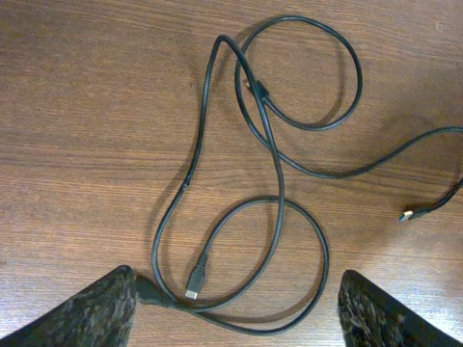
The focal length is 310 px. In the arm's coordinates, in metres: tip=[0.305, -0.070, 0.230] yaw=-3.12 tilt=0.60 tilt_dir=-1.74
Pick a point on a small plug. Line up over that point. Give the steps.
Small plug: at (197, 276)
Going straight down, the gripper lands at: (211, 235)
Gap right in the image ≈ -0.015 m
Gap up in the image ≈ -0.041 m
Image right, in the arm's axes = (cos(yaw), sin(yaw)) = (cos(-3.12), sin(-3.12)) = (-1.000, -0.022)
Image up, in the arm's axes = (-sin(yaw), cos(yaw)) = (0.022, -1.000)
Move = gap right × image right + gap up × image up = -0.015 × (-1.000, -0.022) + (-0.041) × (0.022, -1.000) = (0.014, 0.041) m
New position = tip + move = (0.305, -0.070) + (0.014, 0.041) = (0.319, -0.029) m
Length of the move = √(0.014² + 0.041²) = 0.043 m
Lined up before moving (within 0.02 m)? 0.043 ≥ 0.02, so no
